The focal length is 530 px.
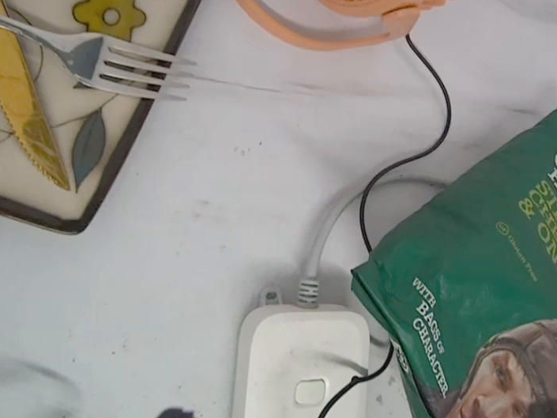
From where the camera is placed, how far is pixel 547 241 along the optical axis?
310 mm

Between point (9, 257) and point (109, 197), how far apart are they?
5.1 centimetres

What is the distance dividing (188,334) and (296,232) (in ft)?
0.269

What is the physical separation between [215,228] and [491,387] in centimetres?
17.3

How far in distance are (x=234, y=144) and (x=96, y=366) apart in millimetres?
130

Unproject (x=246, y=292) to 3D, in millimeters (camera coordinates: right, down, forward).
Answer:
(-16, 43, 328)

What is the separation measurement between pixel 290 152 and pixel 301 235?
48 mm

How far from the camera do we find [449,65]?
1.250 feet

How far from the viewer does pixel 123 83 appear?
0.913ft

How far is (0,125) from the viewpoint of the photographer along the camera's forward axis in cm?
25.7

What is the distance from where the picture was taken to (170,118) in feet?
0.994

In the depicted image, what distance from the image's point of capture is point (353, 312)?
0.328 metres

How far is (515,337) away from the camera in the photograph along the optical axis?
0.987 feet

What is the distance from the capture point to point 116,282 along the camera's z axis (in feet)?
0.981

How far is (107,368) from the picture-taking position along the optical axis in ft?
0.987

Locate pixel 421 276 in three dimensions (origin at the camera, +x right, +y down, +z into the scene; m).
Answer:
(0.077, 0.031, 0.282)

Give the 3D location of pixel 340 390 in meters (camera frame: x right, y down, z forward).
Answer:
(0.039, 0.095, 0.325)

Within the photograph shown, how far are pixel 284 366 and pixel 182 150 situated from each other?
12.6 cm
